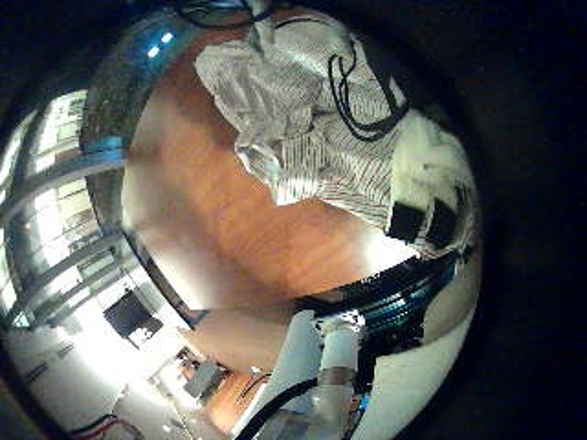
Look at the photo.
Point (158, 129) and point (167, 360): how much farther off is the second one? Answer in mm. Tell me briefly. Point (167, 360) is 4758 mm farther back.
Find the distance between point (263, 316) and the camera. Answer in mm. Tell me briefly. Somewhere near 1557 mm.
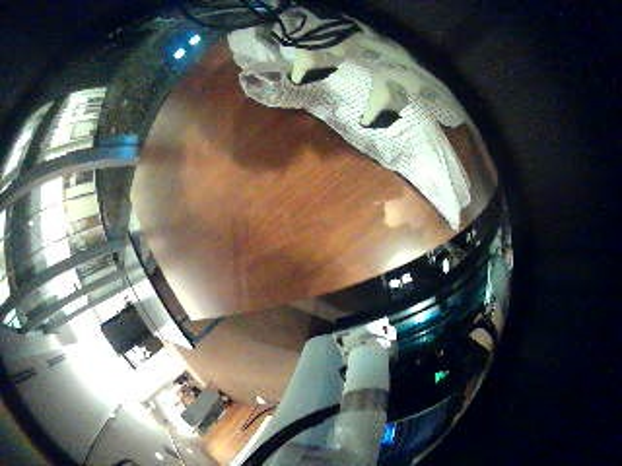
Point (210, 230) and point (321, 346): how much farther off is the second one? Answer in mm. Tell me briefly. Point (321, 346) is 598 mm farther back.
Find the distance between point (154, 364) and the camera. Answer in mm. Tell me briefly. Somewhere near 4402 mm.
